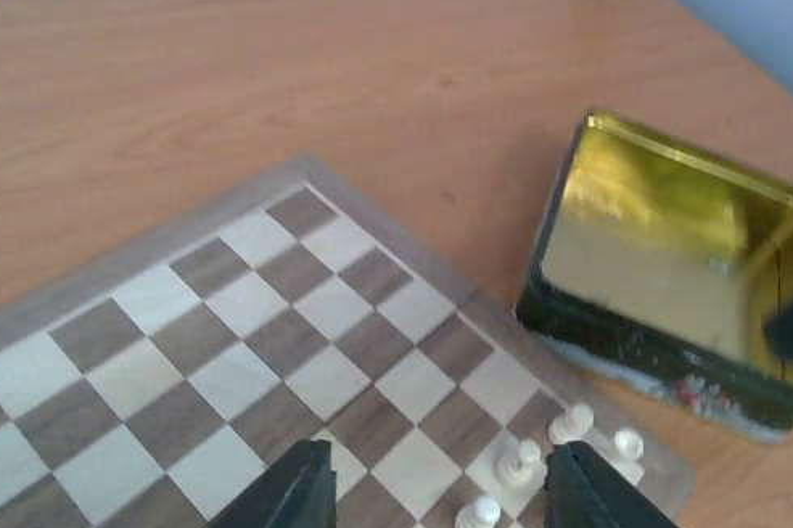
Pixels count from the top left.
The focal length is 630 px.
Query: How far must the fingertips go to be at the board located at x=105, y=411? Report lengths in mm. Tell me briefly.
Result: Right now, the board located at x=105, y=411 is 223mm from the gripper tips.
Query: How far must the fingertips go to be at the gold tin located at x=673, y=247? Report lengths in mm. Tell me briefly.
Result: Right now, the gold tin located at x=673, y=247 is 380mm from the gripper tips.
